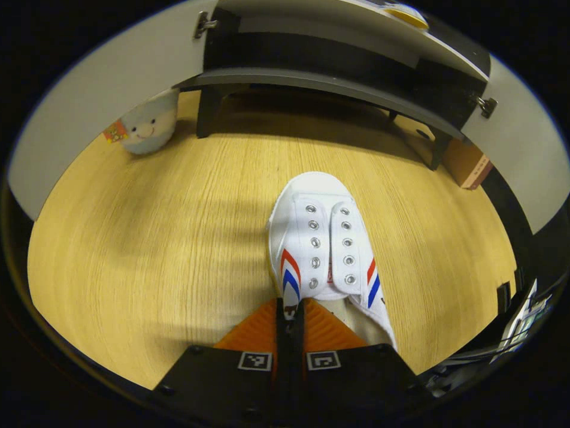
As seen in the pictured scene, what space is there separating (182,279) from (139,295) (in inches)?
2.27

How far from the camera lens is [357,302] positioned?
0.13 meters

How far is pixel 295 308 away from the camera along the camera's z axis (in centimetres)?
12.2

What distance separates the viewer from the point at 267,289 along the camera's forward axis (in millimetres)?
166

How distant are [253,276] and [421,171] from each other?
393mm

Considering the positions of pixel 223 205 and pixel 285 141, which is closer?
pixel 223 205

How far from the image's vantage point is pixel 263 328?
0.10 m

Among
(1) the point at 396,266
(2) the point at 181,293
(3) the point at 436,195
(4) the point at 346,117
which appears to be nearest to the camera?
(2) the point at 181,293

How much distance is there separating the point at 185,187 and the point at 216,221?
71 millimetres

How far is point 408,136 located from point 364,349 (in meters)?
0.56

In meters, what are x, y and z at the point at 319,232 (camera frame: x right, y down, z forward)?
(0.028, 0.017, 0.155)

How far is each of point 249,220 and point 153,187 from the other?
145mm

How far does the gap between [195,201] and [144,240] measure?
0.265 ft

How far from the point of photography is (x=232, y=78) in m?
0.18

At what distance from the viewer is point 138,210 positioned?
0.19 meters

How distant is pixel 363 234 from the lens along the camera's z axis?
0.528ft

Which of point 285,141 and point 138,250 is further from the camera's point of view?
point 285,141

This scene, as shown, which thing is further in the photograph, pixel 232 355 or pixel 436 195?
pixel 436 195

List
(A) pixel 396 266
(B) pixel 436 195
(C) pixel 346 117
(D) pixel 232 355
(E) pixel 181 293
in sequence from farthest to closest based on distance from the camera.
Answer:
1. (C) pixel 346 117
2. (B) pixel 436 195
3. (A) pixel 396 266
4. (E) pixel 181 293
5. (D) pixel 232 355

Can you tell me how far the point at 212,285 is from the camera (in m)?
0.16

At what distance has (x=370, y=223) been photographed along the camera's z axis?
227 mm

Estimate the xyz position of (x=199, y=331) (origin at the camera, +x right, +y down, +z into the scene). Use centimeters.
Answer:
(-7.9, 12.1, 13.0)

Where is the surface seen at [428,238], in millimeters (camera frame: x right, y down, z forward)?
(215, 41, 227)
